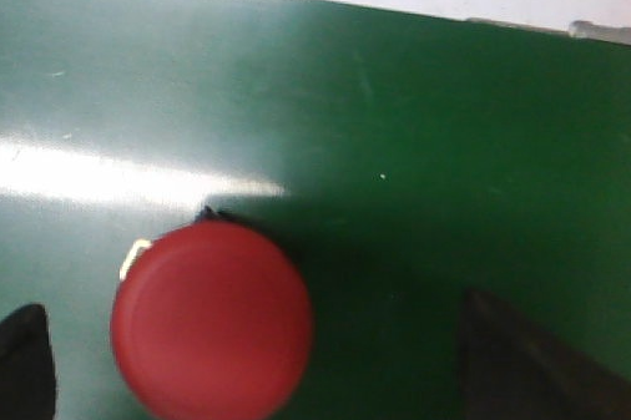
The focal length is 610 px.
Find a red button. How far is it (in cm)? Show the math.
Position in the image: (211, 322)
Edge pixels: (149, 249), (276, 407)
Size in pixels = √((276 - 149)² + (407 - 249)²) = 203 px
Actual size ≈ 4.2 cm
Depth = focal length · actual size / size in pixels = 610 · 4.2 / 203 = 12.6 cm
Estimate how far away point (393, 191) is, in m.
0.189
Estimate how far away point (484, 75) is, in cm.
19.1
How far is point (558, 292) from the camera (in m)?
0.186
